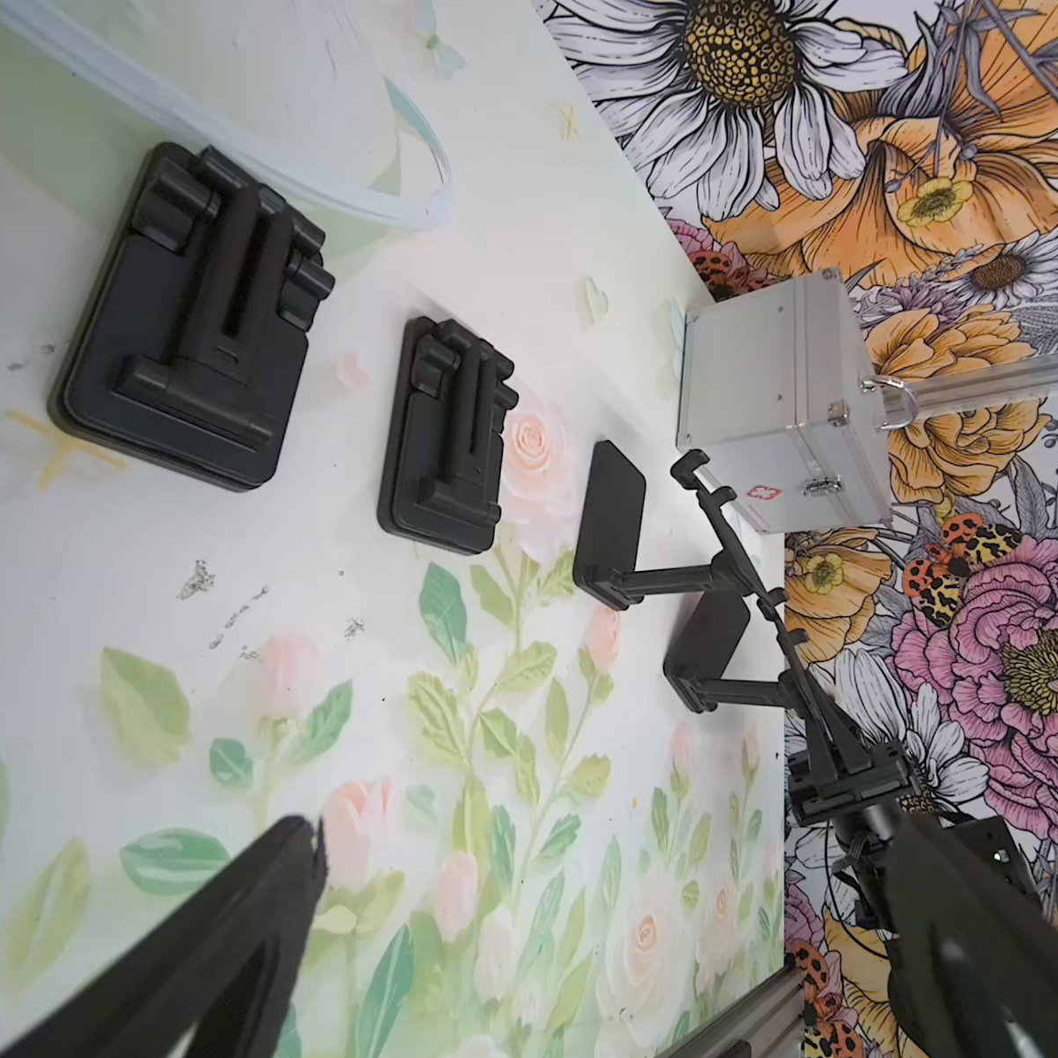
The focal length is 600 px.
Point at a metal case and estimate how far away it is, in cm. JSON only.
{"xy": [791, 411], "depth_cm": 54.4}
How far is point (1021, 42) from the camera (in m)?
0.466
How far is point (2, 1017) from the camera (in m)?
0.174
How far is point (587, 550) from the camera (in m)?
0.440
